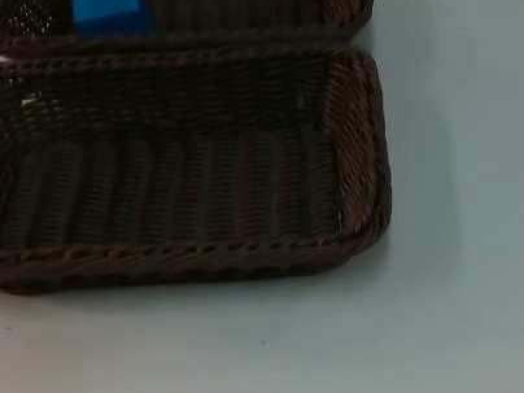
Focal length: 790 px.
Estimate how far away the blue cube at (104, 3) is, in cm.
57.7
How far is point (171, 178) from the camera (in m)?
0.552
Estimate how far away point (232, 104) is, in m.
0.571
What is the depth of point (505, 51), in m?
0.649
